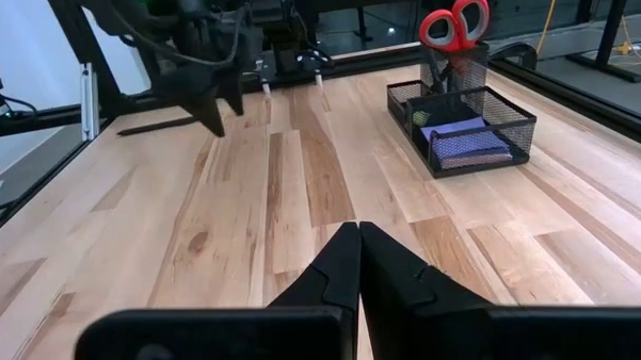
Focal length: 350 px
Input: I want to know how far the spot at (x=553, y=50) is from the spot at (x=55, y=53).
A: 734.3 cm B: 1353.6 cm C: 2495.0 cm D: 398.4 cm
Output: D: 398.4 cm
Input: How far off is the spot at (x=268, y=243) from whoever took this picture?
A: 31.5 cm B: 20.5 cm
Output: A: 31.5 cm
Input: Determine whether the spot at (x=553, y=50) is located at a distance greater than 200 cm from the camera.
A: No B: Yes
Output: B: Yes
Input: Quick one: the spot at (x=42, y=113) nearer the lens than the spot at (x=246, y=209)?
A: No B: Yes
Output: A: No
